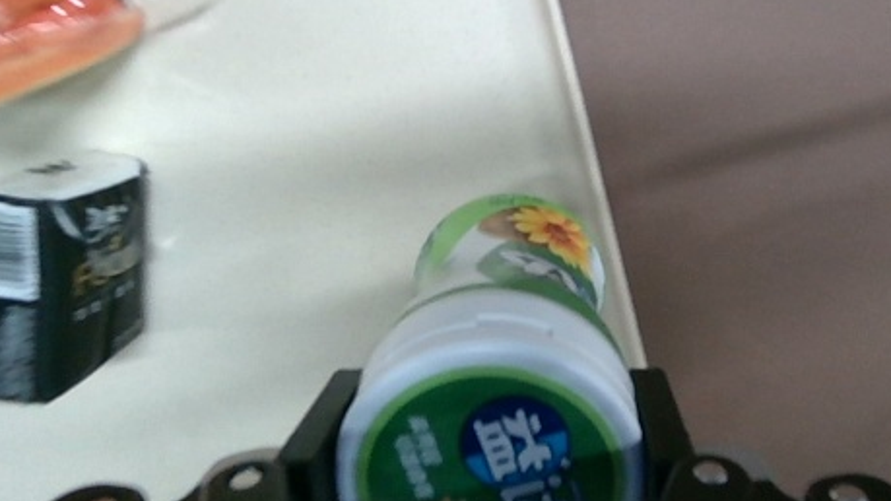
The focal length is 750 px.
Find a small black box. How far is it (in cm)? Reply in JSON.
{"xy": [55, 272], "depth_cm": 24.0}
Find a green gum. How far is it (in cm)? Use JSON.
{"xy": [492, 441], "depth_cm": 12.4}
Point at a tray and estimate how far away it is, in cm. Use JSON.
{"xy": [311, 63], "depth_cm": 27.5}
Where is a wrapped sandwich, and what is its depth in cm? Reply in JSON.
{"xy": [30, 2], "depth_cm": 22.6}
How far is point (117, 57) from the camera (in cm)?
27.5
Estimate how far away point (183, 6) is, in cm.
27.1
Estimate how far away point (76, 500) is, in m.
0.099
